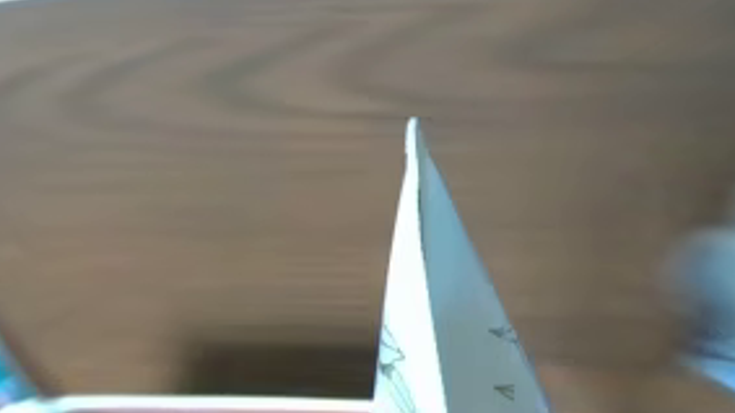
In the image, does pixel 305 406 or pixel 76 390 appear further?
pixel 76 390

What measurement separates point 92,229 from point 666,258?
36.1 centimetres

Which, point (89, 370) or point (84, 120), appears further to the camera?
point (84, 120)

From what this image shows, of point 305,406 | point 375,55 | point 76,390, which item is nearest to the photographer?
point 305,406

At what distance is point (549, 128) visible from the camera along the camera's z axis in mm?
487

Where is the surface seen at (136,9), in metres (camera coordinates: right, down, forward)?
(-0.167, -0.144, 0.641)

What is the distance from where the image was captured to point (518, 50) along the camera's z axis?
20.37 inches

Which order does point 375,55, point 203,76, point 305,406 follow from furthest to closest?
point 203,76 > point 375,55 > point 305,406

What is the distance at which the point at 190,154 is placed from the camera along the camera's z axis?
56.6cm

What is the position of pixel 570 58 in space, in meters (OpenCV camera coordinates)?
(0.123, -0.089, 0.503)

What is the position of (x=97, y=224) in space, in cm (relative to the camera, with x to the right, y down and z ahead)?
(-17.3, 1.2, 56.5)

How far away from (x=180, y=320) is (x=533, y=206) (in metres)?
0.220

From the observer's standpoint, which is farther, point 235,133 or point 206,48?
point 206,48

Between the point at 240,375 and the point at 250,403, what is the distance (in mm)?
112

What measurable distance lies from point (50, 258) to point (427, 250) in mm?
513

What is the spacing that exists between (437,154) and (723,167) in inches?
6.40

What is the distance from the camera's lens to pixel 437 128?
0.512 m

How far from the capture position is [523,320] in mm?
441

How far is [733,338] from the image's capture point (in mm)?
319

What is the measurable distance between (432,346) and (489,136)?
16.30 inches

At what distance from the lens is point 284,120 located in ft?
1.812

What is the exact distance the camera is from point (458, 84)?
521mm

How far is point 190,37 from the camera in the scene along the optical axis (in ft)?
2.003
